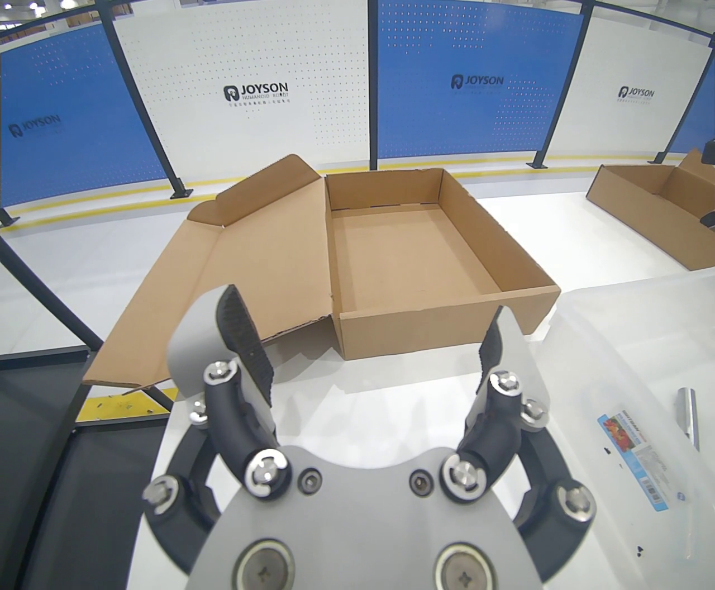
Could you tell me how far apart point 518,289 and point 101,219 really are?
2.14 m

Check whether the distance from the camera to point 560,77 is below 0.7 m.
no

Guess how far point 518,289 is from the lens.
0.30 m

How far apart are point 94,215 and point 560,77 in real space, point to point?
3.14 m

